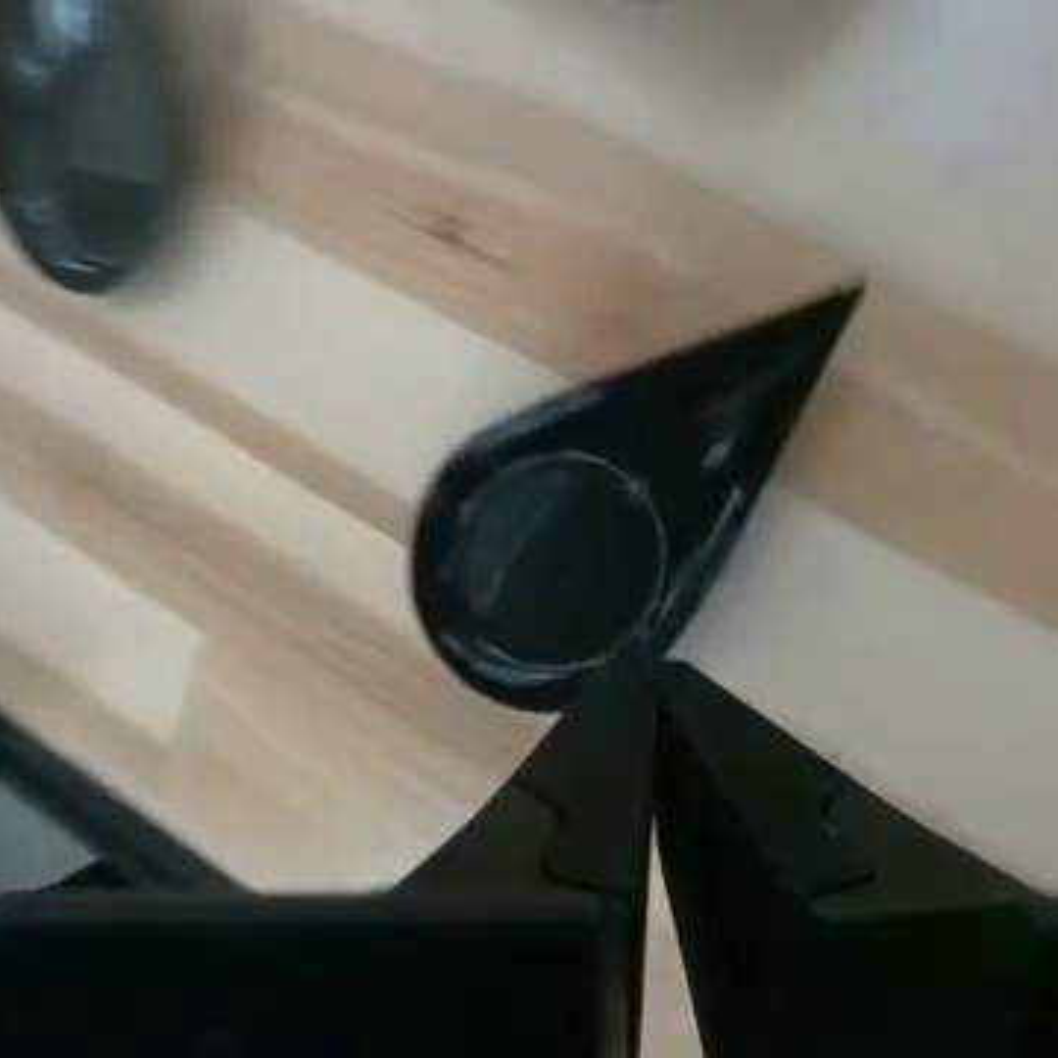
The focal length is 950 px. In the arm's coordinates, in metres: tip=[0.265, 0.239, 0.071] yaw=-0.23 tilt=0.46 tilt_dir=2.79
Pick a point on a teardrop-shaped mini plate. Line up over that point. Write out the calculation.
Teardrop-shaped mini plate: at (589, 504)
Where the gripper would land: (782, 547)
Gap right in the picture ≈ -0.027 m
Gap up in the picture ≈ 0.009 m
Picture right, in the arm's axes = (cos(yaw), sin(yaw)) = (cos(-0.23), sin(-0.23)) = (0.974, -0.228)
Picture up, in the arm's axes = (-sin(yaw), cos(yaw)) = (0.228, 0.974)
Move = gap right × picture right + gap up × picture up = -0.027 × (0.974, -0.228) + 0.009 × (0.228, 0.974) = (-0.024, 0.015) m
Target = tip + move = (0.265, 0.239) + (-0.024, 0.015) = (0.241, 0.254) m
Distance to move = √((-0.024)² + 0.015²) = 0.028 m
Lined up before moving (within 0.02 m)? 0.028 ≥ 0.02, so no
